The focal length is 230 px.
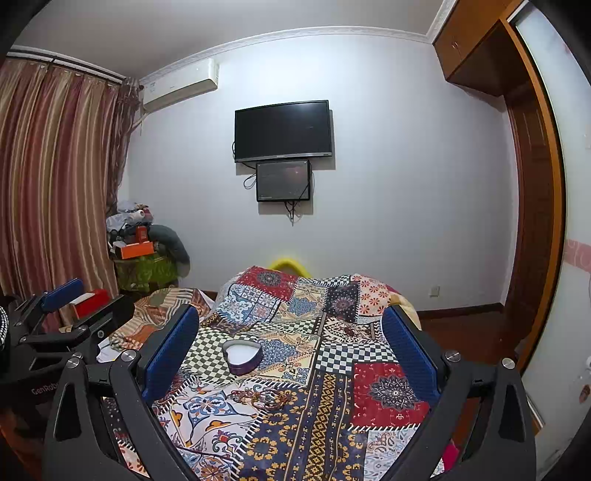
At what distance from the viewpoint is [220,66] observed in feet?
5.12

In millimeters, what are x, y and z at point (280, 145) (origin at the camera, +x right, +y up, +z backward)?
(-52, 717, -1542)

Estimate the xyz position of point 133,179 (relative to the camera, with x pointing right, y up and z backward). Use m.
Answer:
(-1.630, 0.689, -1.933)

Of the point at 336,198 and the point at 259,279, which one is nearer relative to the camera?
the point at 259,279

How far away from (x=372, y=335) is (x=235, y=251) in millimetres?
1378

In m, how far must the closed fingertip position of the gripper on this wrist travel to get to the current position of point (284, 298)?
0.82

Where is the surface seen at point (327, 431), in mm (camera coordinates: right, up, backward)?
(63, -294, -267)

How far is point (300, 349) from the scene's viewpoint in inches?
20.58

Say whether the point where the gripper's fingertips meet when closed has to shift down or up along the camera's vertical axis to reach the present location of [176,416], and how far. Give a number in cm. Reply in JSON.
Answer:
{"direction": "down", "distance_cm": 26.1}

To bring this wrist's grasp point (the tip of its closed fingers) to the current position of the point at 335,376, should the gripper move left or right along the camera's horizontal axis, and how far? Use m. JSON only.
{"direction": "right", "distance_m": 0.102}

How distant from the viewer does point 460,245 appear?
1.47 metres

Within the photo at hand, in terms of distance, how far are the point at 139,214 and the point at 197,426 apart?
1.88 meters

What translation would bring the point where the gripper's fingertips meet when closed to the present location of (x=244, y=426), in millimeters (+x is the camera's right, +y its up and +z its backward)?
(-66, -235, -128)

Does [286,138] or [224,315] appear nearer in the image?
[224,315]

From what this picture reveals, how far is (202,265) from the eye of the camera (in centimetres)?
192.6

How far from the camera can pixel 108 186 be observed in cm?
168.4

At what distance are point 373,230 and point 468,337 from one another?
1205 millimetres

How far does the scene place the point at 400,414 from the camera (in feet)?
0.95

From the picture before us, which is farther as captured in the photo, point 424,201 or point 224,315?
point 424,201

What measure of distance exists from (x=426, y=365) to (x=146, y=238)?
6.235 feet

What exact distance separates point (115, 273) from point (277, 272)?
5.135 ft

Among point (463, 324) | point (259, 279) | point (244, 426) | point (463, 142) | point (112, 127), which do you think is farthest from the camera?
point (112, 127)

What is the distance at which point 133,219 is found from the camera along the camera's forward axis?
1.60m

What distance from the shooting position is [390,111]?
1398mm

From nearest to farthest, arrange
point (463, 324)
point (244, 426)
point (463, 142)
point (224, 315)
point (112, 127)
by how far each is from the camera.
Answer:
point (244, 426), point (224, 315), point (463, 142), point (463, 324), point (112, 127)

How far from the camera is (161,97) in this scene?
5.300 feet

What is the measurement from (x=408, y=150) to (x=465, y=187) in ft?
1.90
